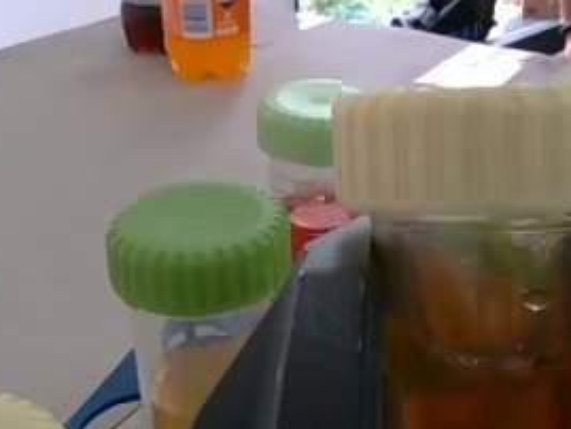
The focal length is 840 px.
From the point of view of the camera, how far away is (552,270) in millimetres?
85

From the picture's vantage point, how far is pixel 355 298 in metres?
0.08

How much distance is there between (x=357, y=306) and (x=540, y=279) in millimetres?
20

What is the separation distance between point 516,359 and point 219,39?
573mm

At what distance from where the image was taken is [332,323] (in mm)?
78

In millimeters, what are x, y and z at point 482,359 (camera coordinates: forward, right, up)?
(87, 21, -15)

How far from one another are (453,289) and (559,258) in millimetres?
12

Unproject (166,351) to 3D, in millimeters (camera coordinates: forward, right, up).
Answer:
(173, -23, -27)

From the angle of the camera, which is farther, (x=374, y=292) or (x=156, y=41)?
(x=156, y=41)

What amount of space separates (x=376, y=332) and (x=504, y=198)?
1.8cm

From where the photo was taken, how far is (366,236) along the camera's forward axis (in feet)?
0.30

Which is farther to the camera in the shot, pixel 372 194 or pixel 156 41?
pixel 156 41

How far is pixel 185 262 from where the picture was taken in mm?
159

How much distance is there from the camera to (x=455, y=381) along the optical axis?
0.291ft

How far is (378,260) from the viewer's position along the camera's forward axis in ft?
0.30

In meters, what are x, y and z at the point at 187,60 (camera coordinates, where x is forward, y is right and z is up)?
(0.645, -0.070, 0.115)

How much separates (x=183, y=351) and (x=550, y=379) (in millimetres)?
97

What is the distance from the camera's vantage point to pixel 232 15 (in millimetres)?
633

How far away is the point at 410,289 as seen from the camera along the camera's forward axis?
90 mm
